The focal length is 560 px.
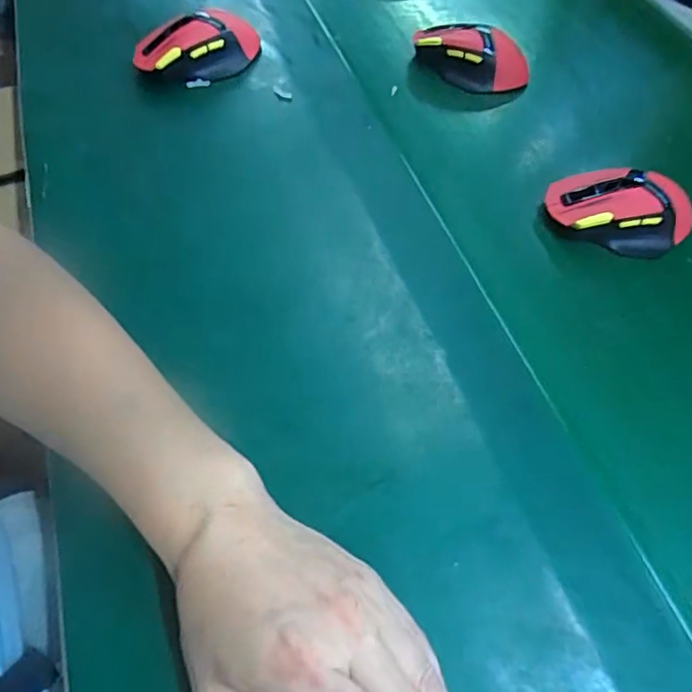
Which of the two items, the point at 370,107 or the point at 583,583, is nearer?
the point at 583,583

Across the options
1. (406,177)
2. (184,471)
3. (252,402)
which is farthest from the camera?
(406,177)

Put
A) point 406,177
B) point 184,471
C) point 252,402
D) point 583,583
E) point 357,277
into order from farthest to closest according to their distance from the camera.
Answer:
point 406,177 → point 357,277 → point 252,402 → point 583,583 → point 184,471

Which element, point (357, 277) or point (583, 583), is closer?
point (583, 583)

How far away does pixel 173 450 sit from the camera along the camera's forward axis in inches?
11.02

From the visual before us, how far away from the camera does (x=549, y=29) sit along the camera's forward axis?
60.6 centimetres

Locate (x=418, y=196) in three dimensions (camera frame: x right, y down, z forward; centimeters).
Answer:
(6.0, -12.4, 45.3)

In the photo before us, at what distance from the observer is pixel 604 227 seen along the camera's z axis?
1.373ft

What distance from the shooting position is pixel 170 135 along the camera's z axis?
1.627 ft

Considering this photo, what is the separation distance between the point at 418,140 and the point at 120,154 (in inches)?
10.29

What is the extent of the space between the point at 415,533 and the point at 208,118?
1.337ft

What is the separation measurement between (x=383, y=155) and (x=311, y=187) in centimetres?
7.1

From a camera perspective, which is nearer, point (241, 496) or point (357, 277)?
point (241, 496)

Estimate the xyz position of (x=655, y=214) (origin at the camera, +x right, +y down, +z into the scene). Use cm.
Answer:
(23.3, -10.0, 41.1)

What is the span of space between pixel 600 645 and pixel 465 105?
1.491ft

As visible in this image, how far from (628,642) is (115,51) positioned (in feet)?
2.10

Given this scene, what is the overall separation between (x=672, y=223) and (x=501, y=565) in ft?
0.98

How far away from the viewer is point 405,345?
0.38 meters

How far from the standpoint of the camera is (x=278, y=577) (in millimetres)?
252

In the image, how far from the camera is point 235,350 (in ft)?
1.26

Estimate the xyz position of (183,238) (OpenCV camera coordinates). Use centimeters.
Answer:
(-13.1, -8.7, 44.9)

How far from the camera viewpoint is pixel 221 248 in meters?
0.43

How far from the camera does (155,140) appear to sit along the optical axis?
49.1 centimetres
